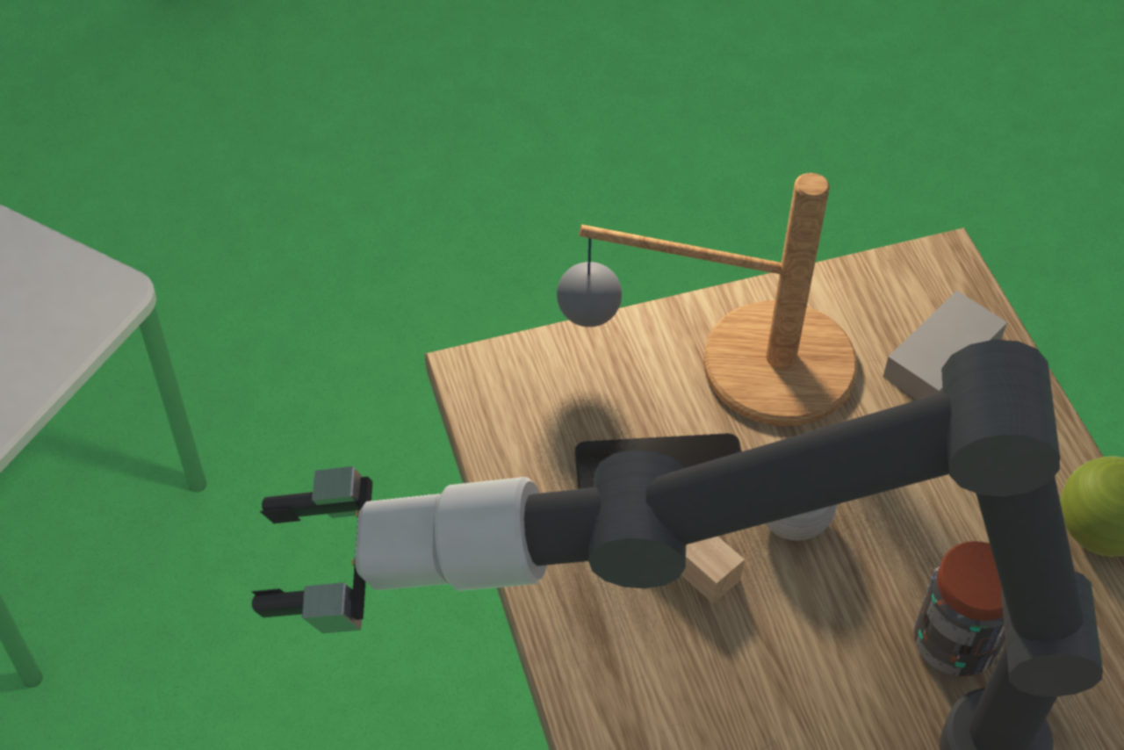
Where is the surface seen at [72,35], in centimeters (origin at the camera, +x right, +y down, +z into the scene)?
(-93.3, -64.7, 318.0)

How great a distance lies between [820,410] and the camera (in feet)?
4.83

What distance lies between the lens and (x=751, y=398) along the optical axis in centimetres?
147.8

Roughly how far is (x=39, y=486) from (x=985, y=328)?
159.5 cm

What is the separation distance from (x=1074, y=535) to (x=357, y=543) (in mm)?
623

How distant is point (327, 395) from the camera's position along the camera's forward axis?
8.747ft

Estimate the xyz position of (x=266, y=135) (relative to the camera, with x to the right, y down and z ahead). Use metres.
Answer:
(-0.535, -0.433, 3.020)

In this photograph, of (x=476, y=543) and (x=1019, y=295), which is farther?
(x=1019, y=295)

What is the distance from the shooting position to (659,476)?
105.2cm

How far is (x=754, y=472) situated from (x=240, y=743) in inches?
58.45

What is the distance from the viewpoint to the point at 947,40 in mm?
3189

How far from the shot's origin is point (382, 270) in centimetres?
282.8

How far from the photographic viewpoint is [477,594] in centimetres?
244.7

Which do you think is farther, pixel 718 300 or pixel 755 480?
pixel 718 300

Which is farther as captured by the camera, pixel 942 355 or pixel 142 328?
pixel 142 328

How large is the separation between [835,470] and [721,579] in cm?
38.4

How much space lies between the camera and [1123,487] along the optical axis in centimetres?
134.8
